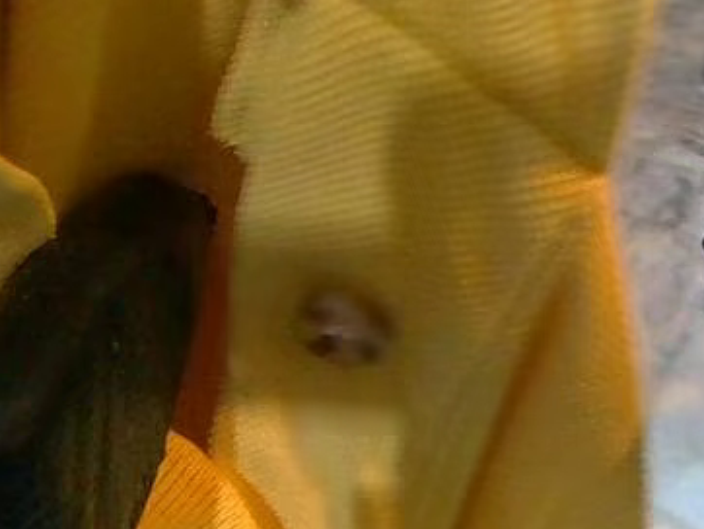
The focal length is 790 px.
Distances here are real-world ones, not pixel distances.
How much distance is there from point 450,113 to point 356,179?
0.047ft

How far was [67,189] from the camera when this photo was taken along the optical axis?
83mm

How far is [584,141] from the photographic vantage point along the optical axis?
7.5 centimetres

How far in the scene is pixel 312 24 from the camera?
3.06 inches

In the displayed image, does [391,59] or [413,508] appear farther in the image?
[413,508]

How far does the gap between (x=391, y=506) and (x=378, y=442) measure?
0.037 ft

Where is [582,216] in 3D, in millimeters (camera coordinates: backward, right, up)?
(-80, 24, 5)

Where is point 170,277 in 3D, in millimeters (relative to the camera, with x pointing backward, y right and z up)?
(-84, -19, -1)

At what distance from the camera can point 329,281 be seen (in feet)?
0.318

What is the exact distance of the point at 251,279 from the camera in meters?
0.097

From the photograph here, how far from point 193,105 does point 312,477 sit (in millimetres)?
54

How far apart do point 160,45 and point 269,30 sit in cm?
1.1

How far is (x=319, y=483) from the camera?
0.111 m

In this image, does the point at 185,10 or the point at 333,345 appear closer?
the point at 185,10

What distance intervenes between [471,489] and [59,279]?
5.9 cm

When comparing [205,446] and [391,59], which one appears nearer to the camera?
[391,59]

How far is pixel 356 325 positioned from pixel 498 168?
0.102ft

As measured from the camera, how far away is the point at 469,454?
10.0 cm

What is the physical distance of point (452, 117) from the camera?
0.249 ft

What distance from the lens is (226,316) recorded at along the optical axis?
10.2 centimetres

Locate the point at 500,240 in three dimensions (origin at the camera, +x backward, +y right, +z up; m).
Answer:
(-0.082, 0.016, 0.003)
